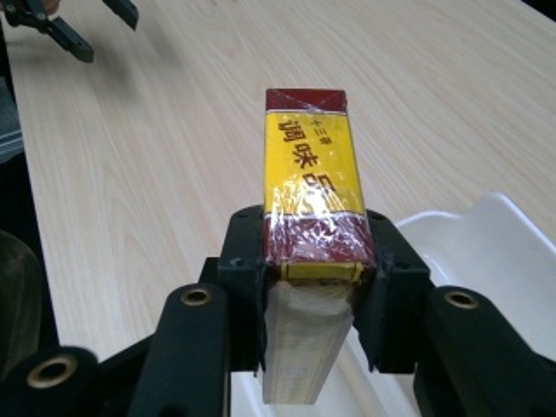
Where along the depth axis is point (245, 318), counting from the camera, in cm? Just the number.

7.6

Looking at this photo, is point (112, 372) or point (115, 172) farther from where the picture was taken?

point (115, 172)

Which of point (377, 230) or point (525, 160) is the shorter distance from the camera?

point (377, 230)

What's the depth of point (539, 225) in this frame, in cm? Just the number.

30.9

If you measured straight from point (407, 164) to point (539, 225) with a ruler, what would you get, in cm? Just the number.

11.4

